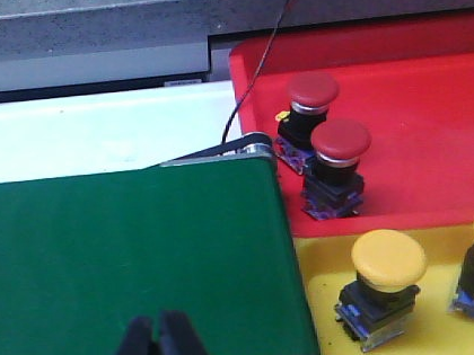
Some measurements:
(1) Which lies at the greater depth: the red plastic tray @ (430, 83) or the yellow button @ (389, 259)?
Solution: red plastic tray
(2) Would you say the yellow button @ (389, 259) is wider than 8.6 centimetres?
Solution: No
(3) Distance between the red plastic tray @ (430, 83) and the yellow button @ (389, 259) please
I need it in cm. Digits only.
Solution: 28.2
